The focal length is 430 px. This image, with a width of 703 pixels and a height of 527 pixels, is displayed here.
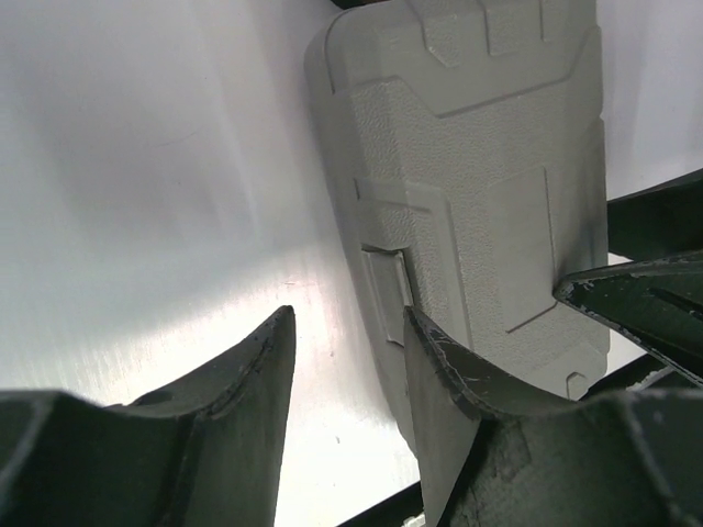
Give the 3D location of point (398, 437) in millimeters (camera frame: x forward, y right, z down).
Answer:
(228, 23, 93)

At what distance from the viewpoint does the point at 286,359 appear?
0.416 feet

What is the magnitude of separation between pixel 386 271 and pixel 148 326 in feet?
0.296

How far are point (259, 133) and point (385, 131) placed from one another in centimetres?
5.4

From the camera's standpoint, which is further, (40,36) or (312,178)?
(312,178)

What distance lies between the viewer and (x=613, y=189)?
0.862ft

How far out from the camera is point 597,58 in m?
0.161

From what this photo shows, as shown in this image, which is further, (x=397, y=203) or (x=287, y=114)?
(x=287, y=114)

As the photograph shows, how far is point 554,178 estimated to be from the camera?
162 mm

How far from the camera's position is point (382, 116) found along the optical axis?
0.424ft

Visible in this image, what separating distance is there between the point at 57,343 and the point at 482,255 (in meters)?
0.152

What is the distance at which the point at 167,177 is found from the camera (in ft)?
0.489

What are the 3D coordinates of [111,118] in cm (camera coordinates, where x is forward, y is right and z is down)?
(13.8, -7.9, -4.8)

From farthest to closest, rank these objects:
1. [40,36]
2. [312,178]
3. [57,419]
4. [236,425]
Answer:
1. [312,178]
2. [40,36]
3. [236,425]
4. [57,419]

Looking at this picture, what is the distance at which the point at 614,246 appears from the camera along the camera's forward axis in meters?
0.230

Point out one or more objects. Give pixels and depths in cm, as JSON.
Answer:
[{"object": "case", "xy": [483, 165], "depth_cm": 14.7}]

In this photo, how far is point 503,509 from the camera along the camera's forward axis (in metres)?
0.060

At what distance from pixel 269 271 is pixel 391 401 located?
81 mm
